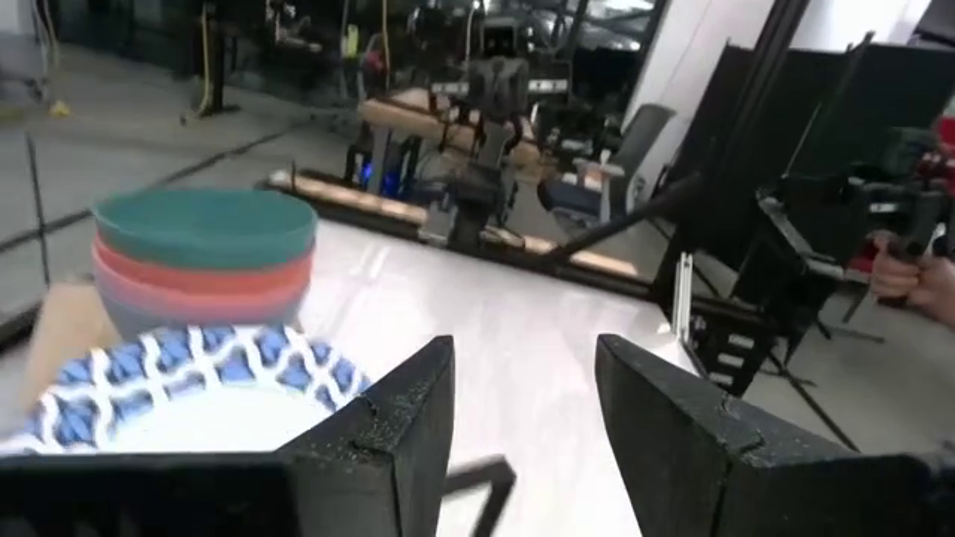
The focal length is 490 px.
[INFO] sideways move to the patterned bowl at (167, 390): Left 203 mm
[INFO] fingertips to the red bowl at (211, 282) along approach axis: 195 mm
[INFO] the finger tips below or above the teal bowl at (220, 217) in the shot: Below
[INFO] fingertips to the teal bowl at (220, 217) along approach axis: 284 mm
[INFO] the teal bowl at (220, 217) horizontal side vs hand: Left
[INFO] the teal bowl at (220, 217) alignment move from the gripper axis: Left 223 mm / down 34 mm
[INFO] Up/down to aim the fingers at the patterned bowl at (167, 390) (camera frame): Down
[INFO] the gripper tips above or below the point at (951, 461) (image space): Above
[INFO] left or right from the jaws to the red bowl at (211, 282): Left
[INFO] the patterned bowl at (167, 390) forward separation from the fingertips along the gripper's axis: 154 mm
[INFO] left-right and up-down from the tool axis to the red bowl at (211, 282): Left 188 mm / down 57 mm
